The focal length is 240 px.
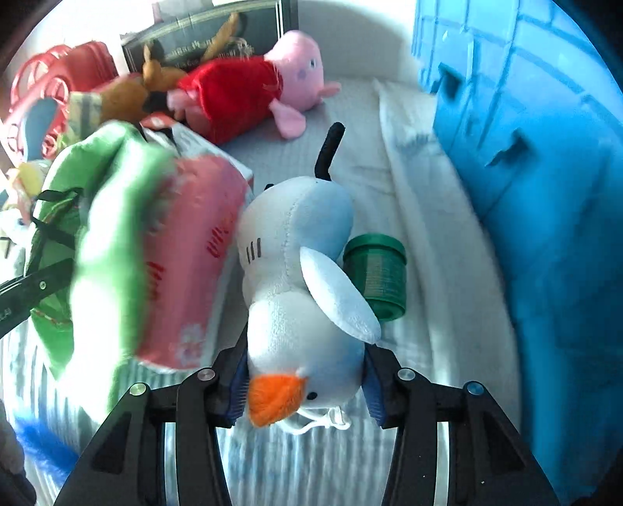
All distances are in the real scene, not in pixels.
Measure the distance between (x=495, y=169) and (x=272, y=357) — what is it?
21.1cm

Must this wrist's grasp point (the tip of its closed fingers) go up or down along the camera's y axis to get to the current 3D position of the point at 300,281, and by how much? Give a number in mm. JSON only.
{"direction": "up", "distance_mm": 31}

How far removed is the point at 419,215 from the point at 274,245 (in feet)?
0.41

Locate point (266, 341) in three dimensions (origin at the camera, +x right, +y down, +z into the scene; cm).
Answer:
(-1.5, 2.7, 8.2)

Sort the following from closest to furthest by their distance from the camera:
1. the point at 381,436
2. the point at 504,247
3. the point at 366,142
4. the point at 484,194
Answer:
the point at 381,436 → the point at 504,247 → the point at 484,194 → the point at 366,142

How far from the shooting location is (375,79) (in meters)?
0.34

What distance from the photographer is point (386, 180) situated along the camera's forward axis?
0.665 ft

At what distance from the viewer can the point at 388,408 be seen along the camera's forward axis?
0.204 feet

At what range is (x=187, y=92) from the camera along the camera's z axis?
0.548 ft

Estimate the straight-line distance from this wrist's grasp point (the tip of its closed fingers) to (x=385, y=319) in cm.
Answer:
4.8

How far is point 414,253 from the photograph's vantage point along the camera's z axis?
159mm

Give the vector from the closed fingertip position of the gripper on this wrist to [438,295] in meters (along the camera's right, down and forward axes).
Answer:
(0.083, -0.018, 0.007)

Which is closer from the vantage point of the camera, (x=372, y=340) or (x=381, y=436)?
(x=372, y=340)

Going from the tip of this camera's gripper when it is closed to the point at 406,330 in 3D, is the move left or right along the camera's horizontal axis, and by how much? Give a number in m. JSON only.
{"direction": "right", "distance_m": 0.063}

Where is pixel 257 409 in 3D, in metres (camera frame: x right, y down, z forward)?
(-0.016, 0.047, 0.068)

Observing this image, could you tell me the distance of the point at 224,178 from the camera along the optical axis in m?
0.12

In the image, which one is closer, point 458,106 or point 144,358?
point 144,358

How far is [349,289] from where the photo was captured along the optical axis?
8.8cm

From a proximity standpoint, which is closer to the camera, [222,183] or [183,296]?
[183,296]

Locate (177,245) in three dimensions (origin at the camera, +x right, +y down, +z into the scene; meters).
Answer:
(-0.062, -0.010, 0.103)

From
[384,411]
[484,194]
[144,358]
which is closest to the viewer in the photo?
[384,411]

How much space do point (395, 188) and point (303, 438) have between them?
0.20 m

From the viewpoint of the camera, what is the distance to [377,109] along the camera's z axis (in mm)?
270

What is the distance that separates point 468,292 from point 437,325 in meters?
0.04

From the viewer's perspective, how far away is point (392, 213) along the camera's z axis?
0.605 ft

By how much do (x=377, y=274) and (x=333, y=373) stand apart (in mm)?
64

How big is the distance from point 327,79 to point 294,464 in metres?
0.51
